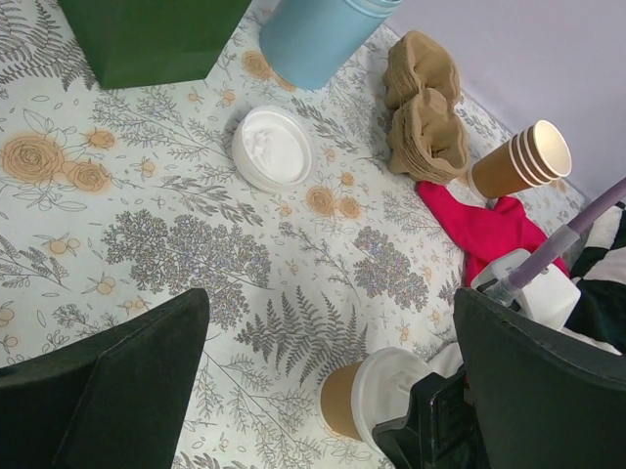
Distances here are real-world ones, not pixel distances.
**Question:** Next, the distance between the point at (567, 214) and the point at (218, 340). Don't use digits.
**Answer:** seventy-five centimetres

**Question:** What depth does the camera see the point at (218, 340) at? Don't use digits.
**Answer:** thirty-nine centimetres

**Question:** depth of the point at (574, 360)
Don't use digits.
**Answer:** eight centimetres

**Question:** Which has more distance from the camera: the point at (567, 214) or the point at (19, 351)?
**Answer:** the point at (567, 214)

